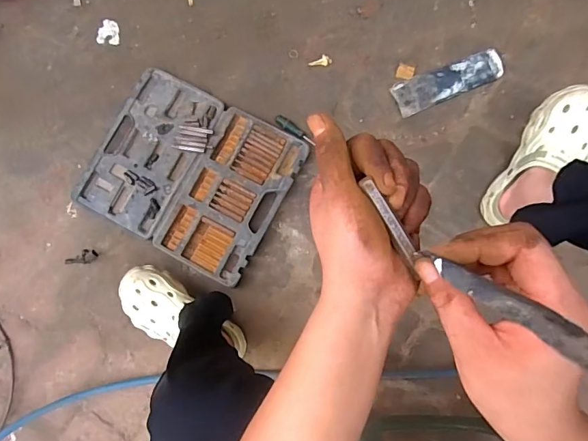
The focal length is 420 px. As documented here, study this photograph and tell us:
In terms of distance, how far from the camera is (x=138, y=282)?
28.38 inches

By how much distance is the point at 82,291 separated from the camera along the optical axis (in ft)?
2.684

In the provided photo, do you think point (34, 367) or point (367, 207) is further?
point (34, 367)

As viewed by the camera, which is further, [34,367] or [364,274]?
[34,367]

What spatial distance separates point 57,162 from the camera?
0.868 m

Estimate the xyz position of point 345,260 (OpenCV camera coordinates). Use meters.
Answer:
(0.030, 0.025, 0.264)

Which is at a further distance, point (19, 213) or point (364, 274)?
point (19, 213)

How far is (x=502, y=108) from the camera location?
0.935 m

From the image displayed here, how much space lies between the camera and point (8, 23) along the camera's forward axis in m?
0.887

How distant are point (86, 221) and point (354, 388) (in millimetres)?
756

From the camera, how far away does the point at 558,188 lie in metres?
0.705

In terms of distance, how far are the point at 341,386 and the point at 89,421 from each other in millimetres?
736

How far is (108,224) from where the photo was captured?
0.855 meters

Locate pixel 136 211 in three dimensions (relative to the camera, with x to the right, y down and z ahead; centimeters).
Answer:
(-32.7, -1.8, 83.4)

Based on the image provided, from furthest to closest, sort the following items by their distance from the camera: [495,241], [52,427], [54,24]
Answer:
[54,24] > [52,427] > [495,241]

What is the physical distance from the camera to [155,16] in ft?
3.009

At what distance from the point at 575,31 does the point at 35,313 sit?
1.260 m

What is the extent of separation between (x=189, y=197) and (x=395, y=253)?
64.1cm

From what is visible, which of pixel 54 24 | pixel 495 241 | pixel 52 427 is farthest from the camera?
pixel 54 24

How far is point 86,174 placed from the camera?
836mm

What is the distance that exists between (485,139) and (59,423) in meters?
1.034

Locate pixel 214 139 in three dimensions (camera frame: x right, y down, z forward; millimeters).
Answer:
(-169, -168, 866)

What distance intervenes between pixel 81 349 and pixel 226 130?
1.784 ft
